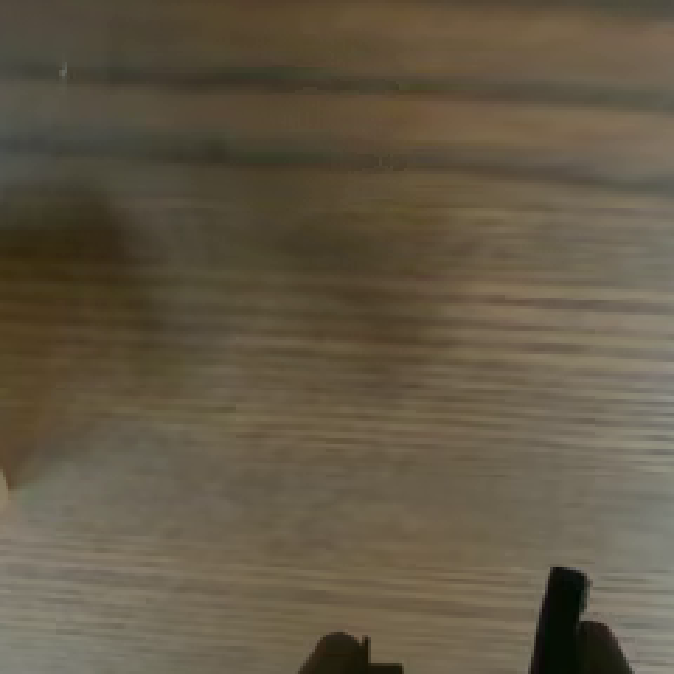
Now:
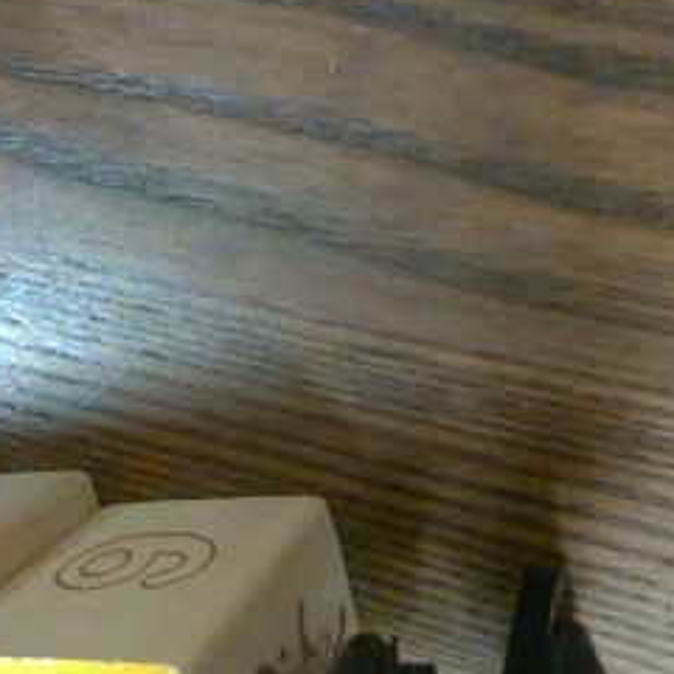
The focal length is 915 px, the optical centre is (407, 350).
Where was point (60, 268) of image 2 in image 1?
out of view
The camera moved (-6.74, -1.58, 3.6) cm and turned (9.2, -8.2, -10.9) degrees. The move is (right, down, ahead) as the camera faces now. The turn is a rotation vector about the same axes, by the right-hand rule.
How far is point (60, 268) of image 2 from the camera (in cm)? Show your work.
Same point in image 1: out of view, so can't triangulate
Depth by eye ≈ 10.3 cm
